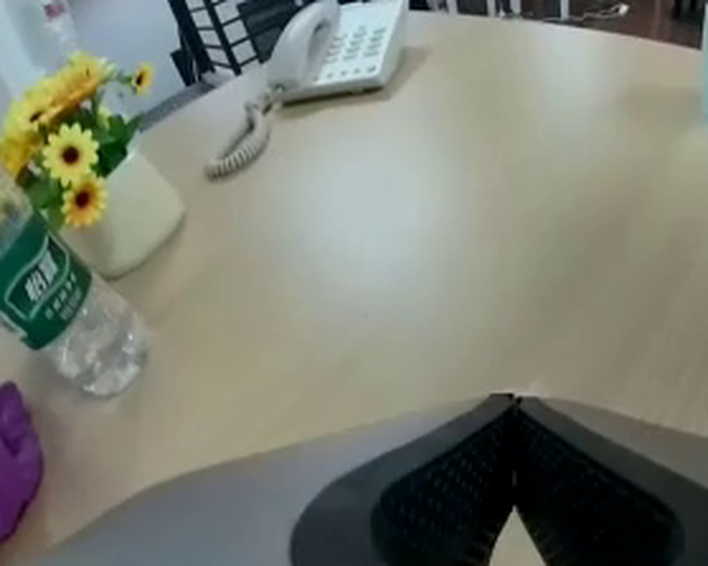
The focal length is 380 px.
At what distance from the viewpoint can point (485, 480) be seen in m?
0.09

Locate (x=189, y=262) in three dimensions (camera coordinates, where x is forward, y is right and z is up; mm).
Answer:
(340, -139, 14)

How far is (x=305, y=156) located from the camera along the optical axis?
387 mm

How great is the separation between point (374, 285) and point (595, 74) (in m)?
0.34

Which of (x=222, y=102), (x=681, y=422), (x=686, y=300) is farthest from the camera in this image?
(x=222, y=102)

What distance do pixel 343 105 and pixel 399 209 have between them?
0.23m

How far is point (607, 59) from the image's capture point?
13.15 inches

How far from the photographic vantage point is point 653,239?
7.14 inches

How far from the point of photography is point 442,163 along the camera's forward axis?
303 mm

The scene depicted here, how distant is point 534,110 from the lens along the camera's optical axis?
0.31m

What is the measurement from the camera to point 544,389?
0.16m

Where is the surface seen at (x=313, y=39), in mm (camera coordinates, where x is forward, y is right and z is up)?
(493, -77, 330)

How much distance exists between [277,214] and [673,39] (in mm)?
3084

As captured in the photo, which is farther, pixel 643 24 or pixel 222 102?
pixel 643 24

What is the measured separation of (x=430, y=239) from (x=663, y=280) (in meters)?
0.15

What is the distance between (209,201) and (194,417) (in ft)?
0.74

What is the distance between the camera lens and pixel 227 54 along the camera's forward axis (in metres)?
2.92

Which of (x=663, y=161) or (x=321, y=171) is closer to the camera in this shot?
(x=663, y=161)

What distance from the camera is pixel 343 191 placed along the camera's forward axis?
32.5 cm

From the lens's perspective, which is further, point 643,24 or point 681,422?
point 643,24

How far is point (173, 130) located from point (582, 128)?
0.58 meters

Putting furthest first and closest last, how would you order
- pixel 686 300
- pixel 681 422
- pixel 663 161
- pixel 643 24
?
pixel 643 24
pixel 663 161
pixel 686 300
pixel 681 422

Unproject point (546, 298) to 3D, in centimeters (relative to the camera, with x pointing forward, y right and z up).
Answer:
(19.2, 10.3, -1.1)
